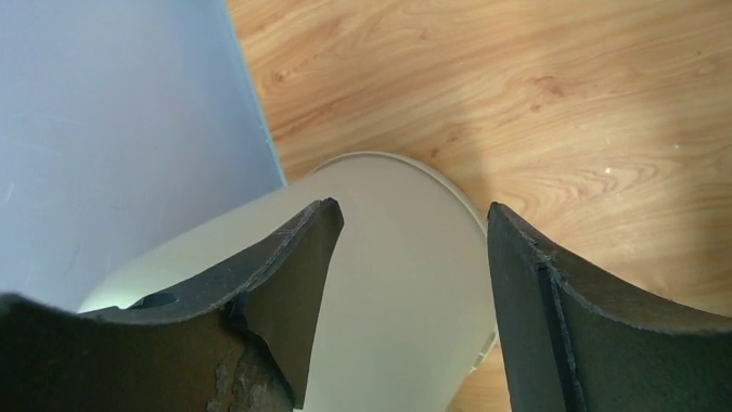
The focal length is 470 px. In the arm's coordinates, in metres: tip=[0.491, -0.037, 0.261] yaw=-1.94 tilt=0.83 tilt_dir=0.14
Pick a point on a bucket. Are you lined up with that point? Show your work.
Bucket: pixel (405, 336)
Spot straight below the gripper: (556, 127)
Gap right in the picture ≈ -0.052 m
Gap up in the picture ≈ -0.115 m
Picture right, in the arm's axes = (cos(yaw), sin(yaw)) = (cos(-1.94), sin(-1.94)) = (-0.361, -0.933)
Picture up, in the arm's axes = (-sin(yaw), cos(yaw)) = (0.933, -0.361)
Move = gap right × picture right + gap up × picture up = -0.052 × (-0.361, -0.933) + (-0.115) × (0.933, -0.361) = (-0.089, 0.090) m
Goal = tip + move = (0.491, -0.037) + (-0.089, 0.090) = (0.402, 0.053) m
Distance to move = √((-0.089)² + 0.090²) = 0.127 m
Lined up (within 0.02 m)? 0.127 ≥ 0.02, so no
